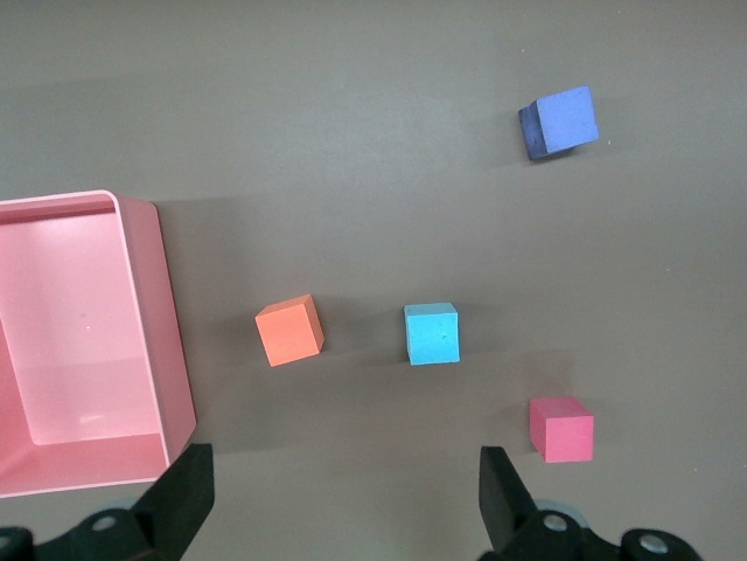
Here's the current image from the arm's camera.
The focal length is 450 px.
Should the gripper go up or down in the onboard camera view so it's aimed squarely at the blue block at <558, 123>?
up

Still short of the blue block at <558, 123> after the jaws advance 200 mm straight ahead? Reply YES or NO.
YES

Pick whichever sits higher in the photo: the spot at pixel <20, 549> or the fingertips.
the fingertips

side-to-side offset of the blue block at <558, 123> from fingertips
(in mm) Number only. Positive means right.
205

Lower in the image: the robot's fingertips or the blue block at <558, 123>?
the robot's fingertips

